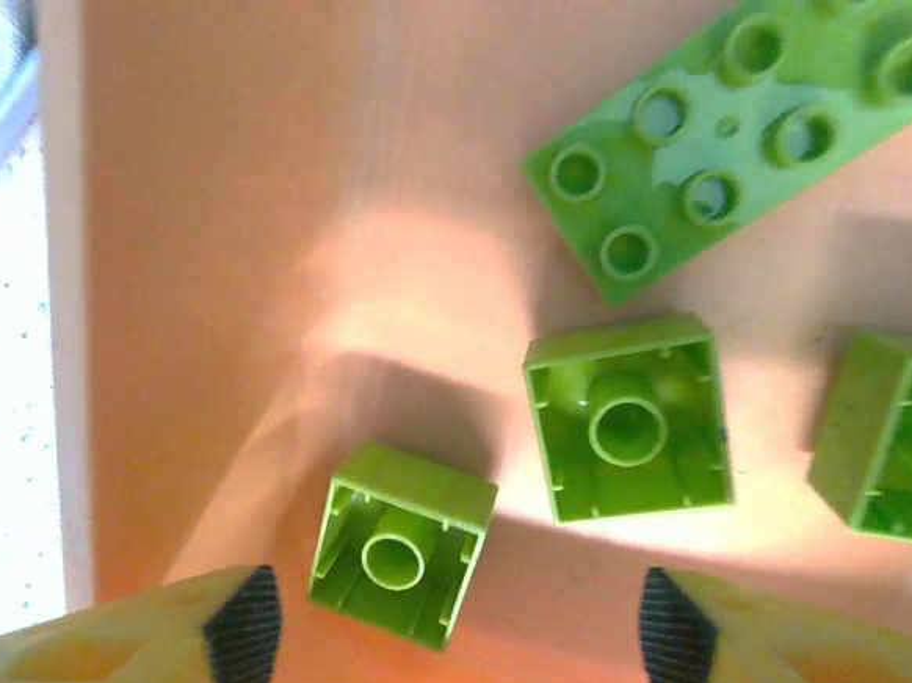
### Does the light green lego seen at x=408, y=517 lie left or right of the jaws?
left

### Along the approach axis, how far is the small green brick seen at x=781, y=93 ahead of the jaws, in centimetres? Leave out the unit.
4.2

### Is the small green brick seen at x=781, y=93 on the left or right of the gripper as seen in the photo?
right

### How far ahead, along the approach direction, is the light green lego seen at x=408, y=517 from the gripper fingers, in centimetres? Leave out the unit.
3.0

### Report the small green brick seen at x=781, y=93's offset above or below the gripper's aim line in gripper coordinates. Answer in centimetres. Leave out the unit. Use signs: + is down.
-6.9

